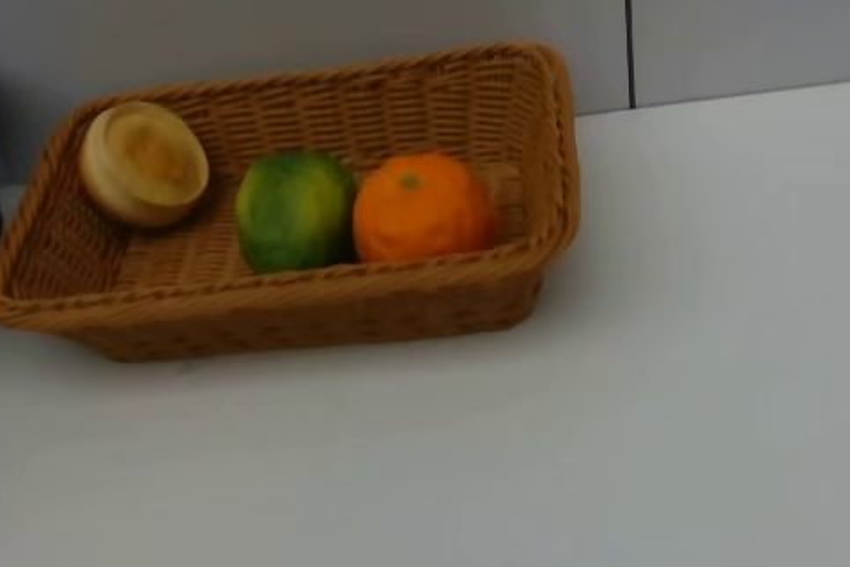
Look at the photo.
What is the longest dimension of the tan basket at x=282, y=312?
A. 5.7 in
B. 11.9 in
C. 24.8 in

B. 11.9 in

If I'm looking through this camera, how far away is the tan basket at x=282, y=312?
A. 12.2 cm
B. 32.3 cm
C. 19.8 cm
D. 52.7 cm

D. 52.7 cm

